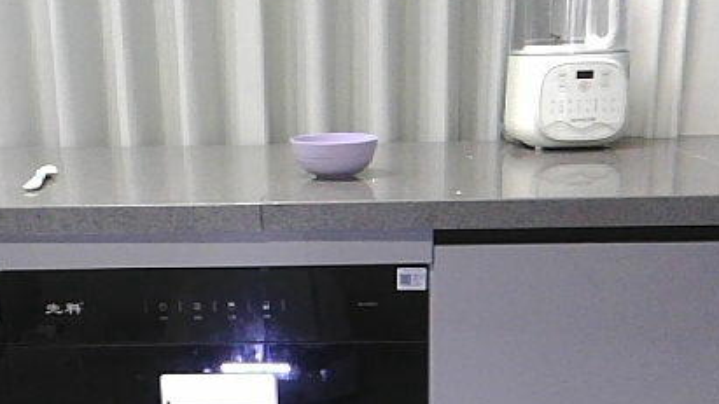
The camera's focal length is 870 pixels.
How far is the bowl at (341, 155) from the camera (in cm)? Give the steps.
Real size: about 10.9 cm
Opposite edges: (296, 155), (371, 155)
Size in the image = 371 - 296 = 75 px
Depth = focal length * real size / size in the image = 870 * 10.9 / 75 = 126.4 cm
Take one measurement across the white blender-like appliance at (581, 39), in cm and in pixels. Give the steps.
Real size: about 21.1 cm
Opposite edges: (511, 38), (624, 40)
Size in the image = sqrt((624 - 511)^2 + (40 - 38)^2) = 113 px
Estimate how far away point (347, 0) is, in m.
1.672
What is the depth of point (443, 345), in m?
1.192
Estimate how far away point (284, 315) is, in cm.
118.8
